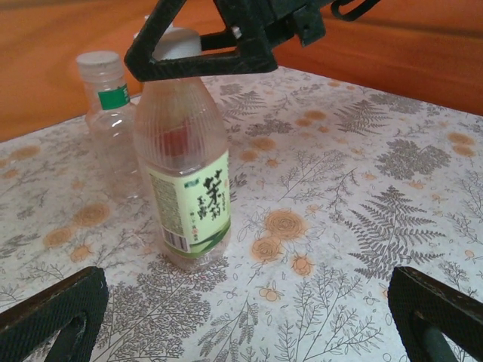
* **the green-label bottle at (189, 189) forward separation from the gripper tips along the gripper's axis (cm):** 11.7
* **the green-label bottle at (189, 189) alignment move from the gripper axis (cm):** left 4.1, then down 2.9
